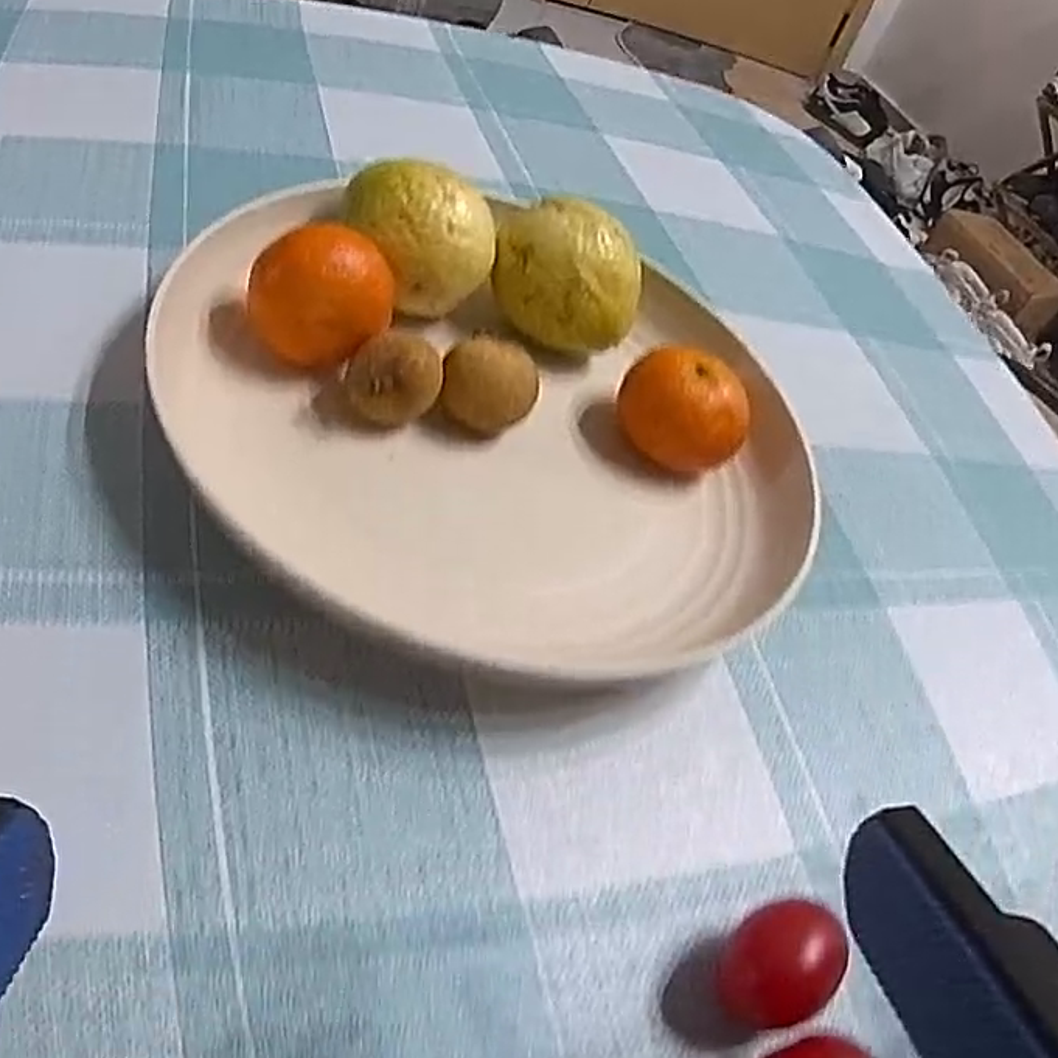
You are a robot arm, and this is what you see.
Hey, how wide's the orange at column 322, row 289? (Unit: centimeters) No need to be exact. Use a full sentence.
The orange at column 322, row 289 has a width of 4 cm.

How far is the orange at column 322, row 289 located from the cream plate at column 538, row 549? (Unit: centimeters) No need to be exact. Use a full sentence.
Taking depth into account, the orange at column 322, row 289 and the cream plate at column 538, row 549 are 9 cm apart.

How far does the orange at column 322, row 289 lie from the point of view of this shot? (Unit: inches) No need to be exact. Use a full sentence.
Looking through the camera, the orange at column 322, row 289 is about 10 in away.

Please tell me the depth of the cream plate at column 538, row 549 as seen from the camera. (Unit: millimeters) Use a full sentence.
The depth of the cream plate at column 538, row 549 is 258 mm.

